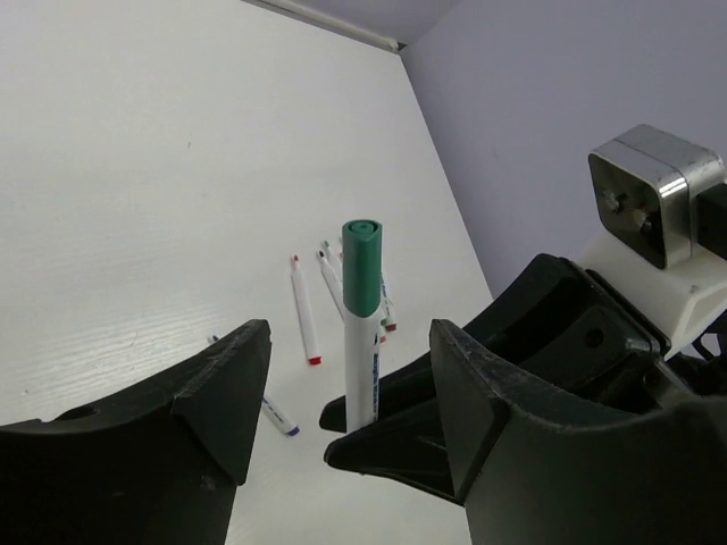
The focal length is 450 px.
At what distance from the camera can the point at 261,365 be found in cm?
13.9

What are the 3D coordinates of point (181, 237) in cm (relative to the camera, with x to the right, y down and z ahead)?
(-15.6, -3.5, 37.3)

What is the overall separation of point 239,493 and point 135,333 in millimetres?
145

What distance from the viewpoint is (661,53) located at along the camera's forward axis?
571 millimetres

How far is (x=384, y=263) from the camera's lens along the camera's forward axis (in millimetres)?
555

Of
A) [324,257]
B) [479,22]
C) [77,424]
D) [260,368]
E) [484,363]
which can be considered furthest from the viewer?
[479,22]

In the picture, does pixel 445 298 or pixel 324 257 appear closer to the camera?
pixel 324 257

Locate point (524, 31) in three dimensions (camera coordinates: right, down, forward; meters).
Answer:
(0.239, -0.376, 0.668)

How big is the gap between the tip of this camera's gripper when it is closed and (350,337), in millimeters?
4

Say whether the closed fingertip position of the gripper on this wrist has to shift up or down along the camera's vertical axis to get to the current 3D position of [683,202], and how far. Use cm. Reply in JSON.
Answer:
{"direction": "up", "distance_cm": 4.1}

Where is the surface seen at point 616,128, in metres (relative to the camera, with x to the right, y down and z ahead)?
(0.351, -0.211, 0.618)

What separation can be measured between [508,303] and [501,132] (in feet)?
1.981

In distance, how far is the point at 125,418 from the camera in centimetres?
6.9

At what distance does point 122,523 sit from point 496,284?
0.749 meters

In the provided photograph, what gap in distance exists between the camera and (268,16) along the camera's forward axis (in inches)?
21.43

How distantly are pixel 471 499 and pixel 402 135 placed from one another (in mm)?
649

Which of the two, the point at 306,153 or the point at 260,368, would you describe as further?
the point at 306,153

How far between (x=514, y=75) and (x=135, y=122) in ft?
1.840

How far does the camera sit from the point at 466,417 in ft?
0.328

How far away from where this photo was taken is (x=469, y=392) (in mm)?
96

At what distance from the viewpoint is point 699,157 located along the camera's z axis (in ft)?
0.473

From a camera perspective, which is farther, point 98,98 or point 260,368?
point 98,98

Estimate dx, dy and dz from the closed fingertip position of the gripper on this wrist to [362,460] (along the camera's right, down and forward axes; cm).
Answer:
(0.4, 5.6, 2.8)

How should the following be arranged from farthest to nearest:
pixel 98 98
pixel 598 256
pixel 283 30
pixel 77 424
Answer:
pixel 283 30 → pixel 98 98 → pixel 598 256 → pixel 77 424

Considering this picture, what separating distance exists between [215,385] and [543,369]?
4.71 inches

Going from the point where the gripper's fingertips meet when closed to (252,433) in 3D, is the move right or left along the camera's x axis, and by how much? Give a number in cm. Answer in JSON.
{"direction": "left", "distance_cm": 2.7}

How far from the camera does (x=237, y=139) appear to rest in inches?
17.71
